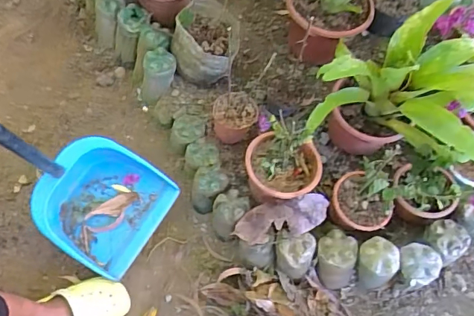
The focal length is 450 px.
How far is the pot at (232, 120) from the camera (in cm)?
117.1
